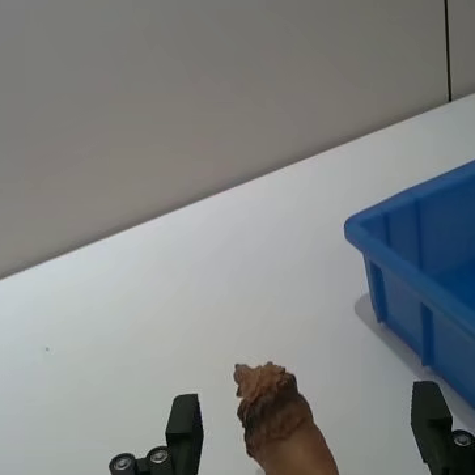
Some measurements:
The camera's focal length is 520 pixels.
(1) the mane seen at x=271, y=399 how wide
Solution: The width across the mane seen at x=271, y=399 works out to 2.6 centimetres.
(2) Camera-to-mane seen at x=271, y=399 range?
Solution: The mane seen at x=271, y=399 has a depth from the camera of 20.6 centimetres.
